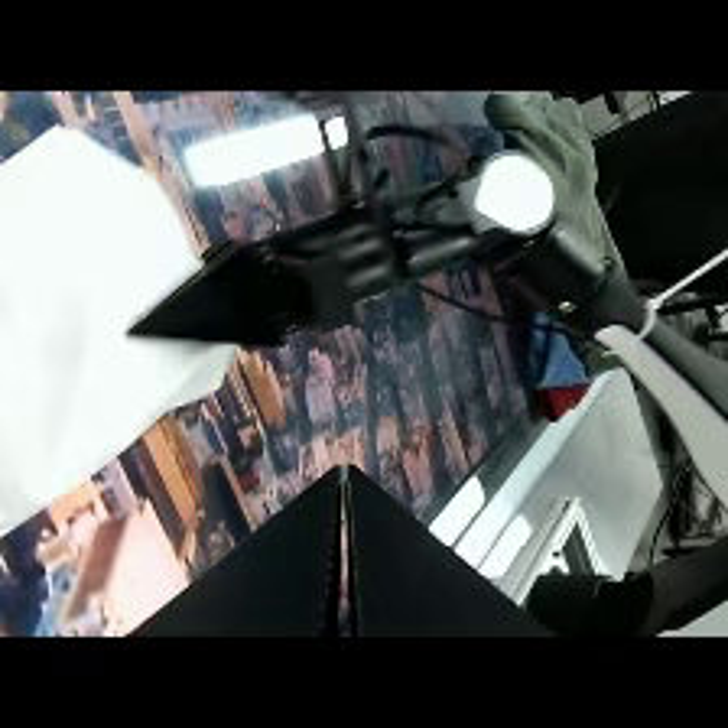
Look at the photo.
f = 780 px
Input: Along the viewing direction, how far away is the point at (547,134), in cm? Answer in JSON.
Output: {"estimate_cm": 87.6}
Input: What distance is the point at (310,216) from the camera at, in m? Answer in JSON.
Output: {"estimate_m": 0.675}
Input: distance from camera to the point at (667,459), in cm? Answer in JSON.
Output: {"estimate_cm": 336.5}
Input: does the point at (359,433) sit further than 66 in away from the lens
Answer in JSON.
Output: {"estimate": false}
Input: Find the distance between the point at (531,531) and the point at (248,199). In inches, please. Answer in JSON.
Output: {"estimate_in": 19.9}
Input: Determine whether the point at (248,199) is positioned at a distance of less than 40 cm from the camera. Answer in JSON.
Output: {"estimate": false}
